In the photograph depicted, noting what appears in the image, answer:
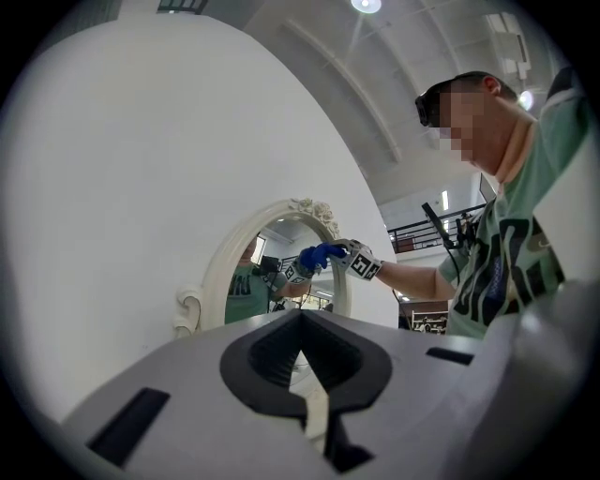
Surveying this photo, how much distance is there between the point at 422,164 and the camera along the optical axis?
371.3 cm

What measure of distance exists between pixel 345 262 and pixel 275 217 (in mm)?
272

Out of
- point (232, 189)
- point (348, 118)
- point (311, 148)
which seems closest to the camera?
point (232, 189)

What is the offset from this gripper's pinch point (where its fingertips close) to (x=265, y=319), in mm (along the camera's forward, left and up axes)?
(-23, 32, -1)

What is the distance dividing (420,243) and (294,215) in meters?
4.36

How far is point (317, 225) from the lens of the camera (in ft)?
1.83

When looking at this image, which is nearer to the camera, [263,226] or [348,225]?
[263,226]

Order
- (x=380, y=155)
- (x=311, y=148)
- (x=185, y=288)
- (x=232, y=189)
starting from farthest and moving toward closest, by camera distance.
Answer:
(x=380, y=155), (x=311, y=148), (x=232, y=189), (x=185, y=288)

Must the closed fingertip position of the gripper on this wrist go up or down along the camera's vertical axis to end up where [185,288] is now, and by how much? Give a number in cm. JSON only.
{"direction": "down", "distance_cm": 4.3}

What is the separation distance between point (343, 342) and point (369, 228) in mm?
1183

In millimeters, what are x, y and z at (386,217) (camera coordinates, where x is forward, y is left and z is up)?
(5286, -3537, 951)

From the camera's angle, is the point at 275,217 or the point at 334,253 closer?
the point at 275,217

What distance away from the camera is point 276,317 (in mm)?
91

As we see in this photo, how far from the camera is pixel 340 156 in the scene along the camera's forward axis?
1.07 meters

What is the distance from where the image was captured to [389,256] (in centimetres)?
145.7

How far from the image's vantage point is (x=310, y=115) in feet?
2.94

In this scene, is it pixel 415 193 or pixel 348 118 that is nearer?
pixel 348 118

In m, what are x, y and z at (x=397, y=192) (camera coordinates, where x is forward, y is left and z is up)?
(4.682, -3.733, 1.828)

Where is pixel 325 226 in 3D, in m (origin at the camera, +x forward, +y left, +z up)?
(0.560, -0.100, 0.055)

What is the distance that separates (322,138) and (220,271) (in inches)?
43.12

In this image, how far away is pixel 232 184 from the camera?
0.35 m

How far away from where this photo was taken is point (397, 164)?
414.9 cm

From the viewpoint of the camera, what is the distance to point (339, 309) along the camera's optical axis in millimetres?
549

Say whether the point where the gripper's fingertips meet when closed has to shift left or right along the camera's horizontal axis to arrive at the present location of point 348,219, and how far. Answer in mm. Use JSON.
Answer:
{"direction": "right", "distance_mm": 274}

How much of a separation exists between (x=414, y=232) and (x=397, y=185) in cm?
215.0

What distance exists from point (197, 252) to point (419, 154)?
6.15m

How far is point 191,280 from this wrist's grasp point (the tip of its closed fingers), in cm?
27.3
